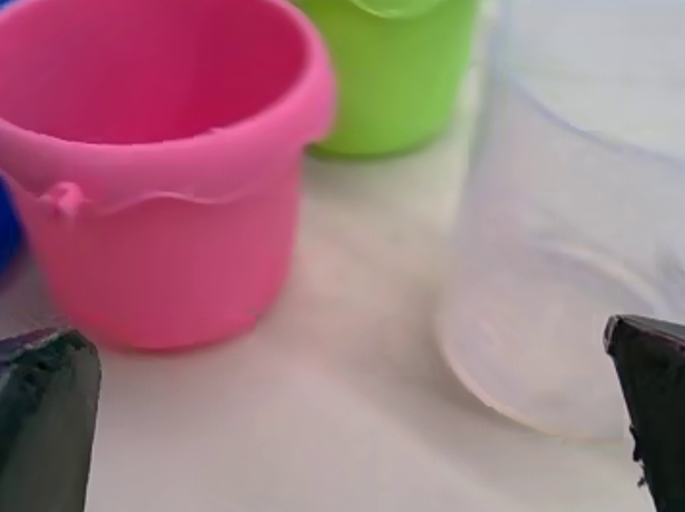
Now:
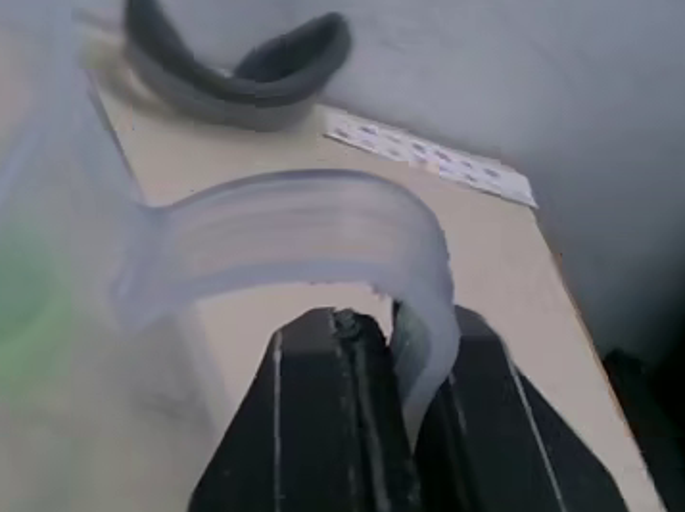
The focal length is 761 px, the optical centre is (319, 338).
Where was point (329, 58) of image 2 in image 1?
out of view
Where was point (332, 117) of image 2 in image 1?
out of view
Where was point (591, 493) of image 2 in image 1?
on the gripper
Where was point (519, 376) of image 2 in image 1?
on the gripper
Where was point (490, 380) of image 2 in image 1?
on the gripper
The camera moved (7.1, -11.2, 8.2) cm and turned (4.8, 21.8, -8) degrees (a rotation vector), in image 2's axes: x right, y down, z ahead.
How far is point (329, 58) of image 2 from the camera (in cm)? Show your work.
Same point in image 1: out of view, so can't triangulate
Depth ≈ 64.5 cm
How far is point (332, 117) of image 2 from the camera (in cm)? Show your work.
Same point in image 1: out of view, so can't triangulate
Depth ≈ 68.5 cm
